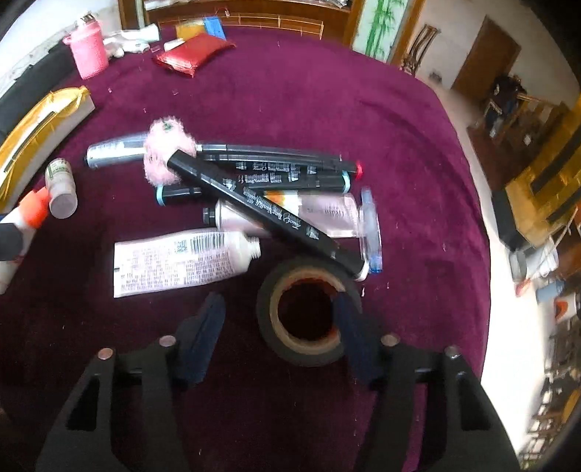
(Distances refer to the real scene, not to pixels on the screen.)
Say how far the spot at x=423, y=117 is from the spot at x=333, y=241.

Around 311 millimetres.

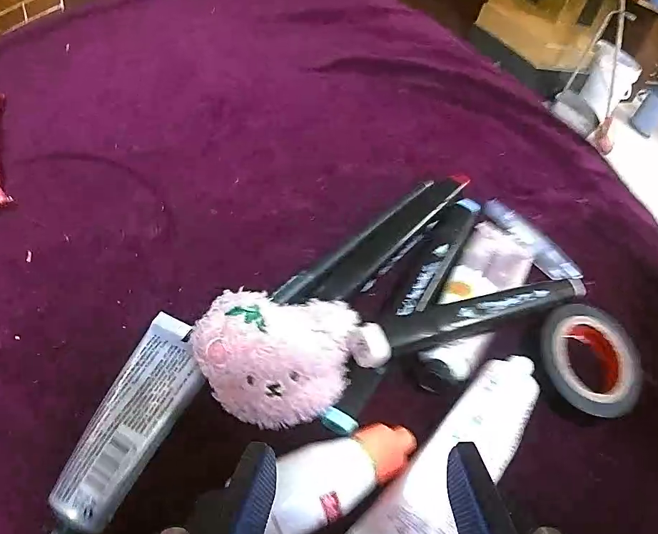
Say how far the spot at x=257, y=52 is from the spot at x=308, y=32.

Around 66 millimetres.

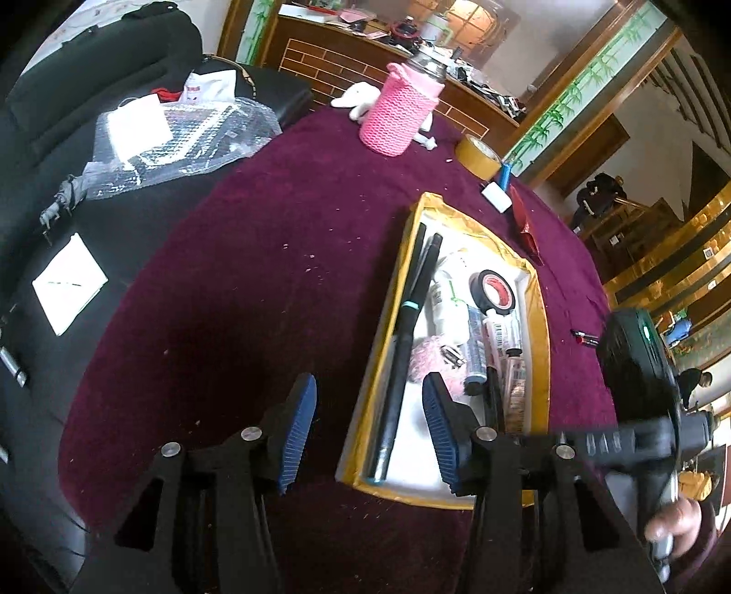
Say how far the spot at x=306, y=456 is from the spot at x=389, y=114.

Around 399 millimetres.

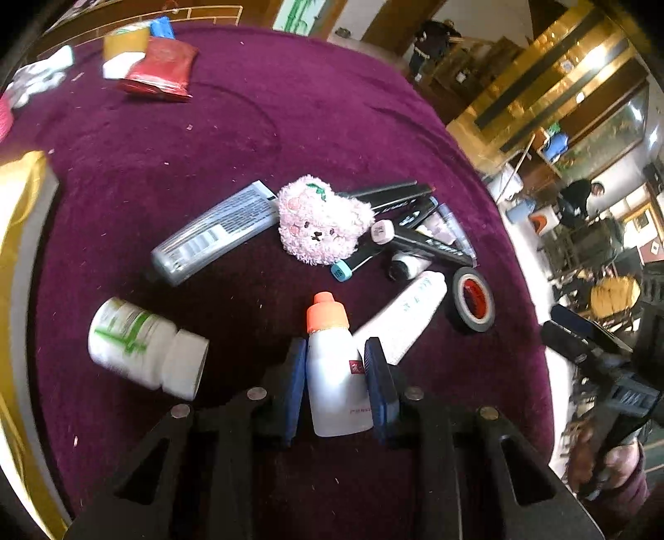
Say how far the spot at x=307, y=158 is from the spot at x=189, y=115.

Around 125 millimetres.

